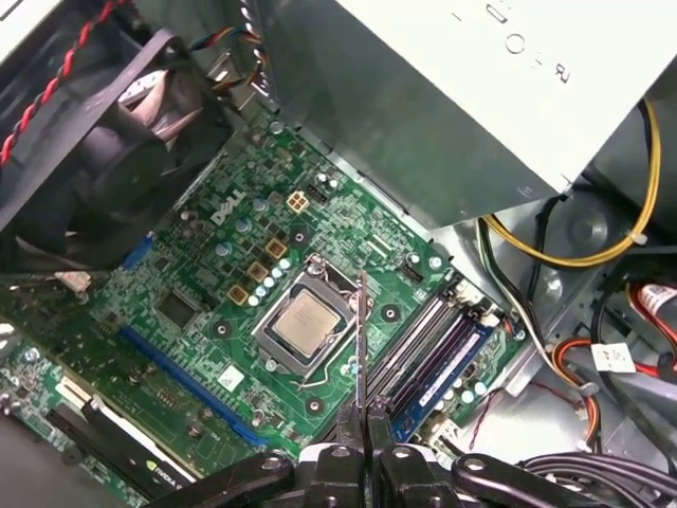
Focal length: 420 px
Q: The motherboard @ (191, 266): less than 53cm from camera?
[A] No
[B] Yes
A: [B] Yes
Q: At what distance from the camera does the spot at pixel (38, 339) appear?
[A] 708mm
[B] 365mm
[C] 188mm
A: [C] 188mm
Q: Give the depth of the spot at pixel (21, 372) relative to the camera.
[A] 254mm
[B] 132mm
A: [A] 254mm
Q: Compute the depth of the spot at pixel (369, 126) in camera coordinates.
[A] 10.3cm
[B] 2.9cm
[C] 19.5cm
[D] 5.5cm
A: [C] 19.5cm
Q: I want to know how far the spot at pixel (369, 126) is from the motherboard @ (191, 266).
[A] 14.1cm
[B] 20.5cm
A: [A] 14.1cm
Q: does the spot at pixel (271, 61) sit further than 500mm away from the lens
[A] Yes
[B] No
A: [B] No
